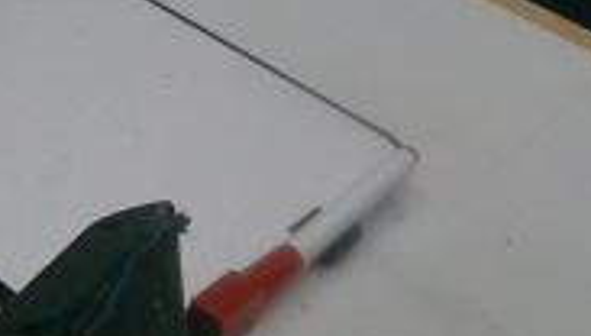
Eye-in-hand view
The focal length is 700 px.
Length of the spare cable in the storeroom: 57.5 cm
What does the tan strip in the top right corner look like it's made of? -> It looks like wood.
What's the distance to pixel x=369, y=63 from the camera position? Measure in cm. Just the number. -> 35.4
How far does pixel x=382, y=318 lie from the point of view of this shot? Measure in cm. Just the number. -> 21.1
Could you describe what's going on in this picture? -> A white and red marker lies at an angle on a pale, slightly smudged surface, with a dark line running from near its tip up to the top edge. A dark green gripper finger pokes in at the lower left. A tan strip borders the surface in the top right corner.
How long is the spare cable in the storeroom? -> The spare cable is 57.5 cm long.
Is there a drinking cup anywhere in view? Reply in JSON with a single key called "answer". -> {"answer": "no"}
